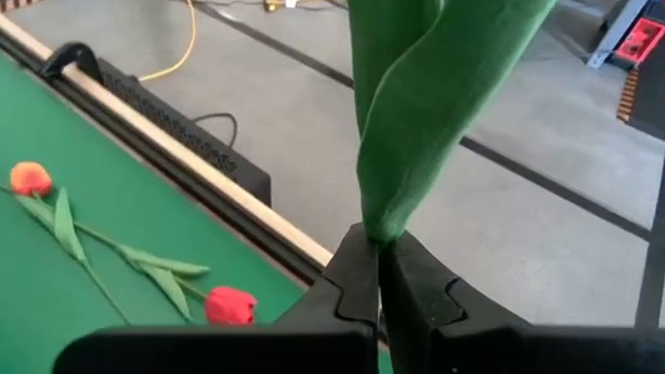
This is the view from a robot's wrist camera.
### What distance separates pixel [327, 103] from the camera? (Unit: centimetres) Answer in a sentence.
In this image, the depth of pixel [327, 103] is roughly 193.2 cm.

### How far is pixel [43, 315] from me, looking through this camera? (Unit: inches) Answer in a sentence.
Measured from the camera, pixel [43, 315] is 14.5 in away.

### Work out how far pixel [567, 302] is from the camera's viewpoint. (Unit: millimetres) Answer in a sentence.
Pixel [567, 302] sits 1399 mm from the camera.

